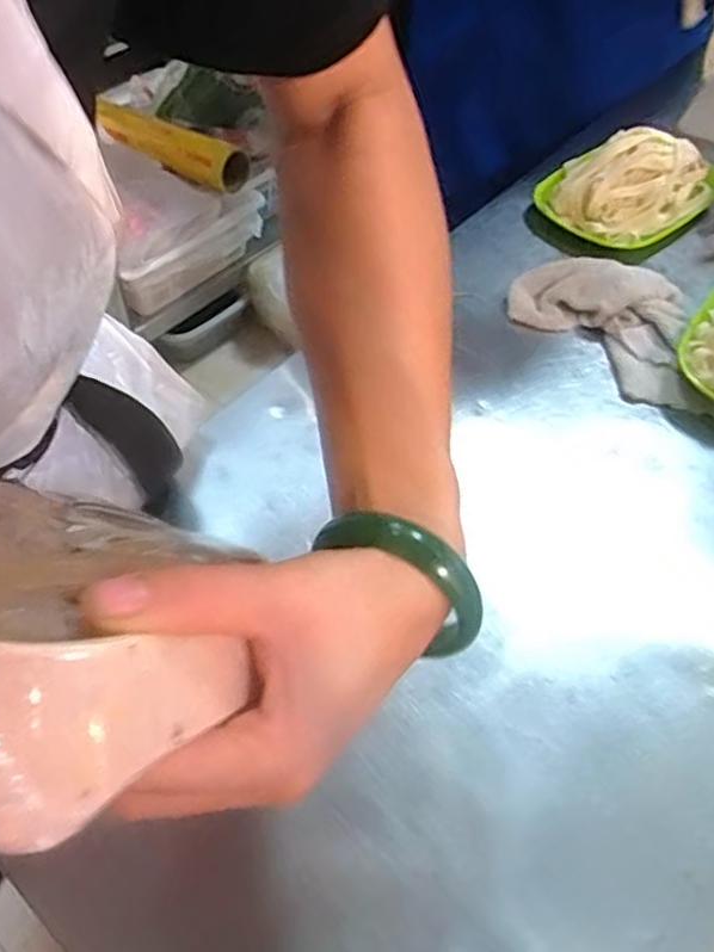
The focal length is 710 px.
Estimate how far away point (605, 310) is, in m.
0.504
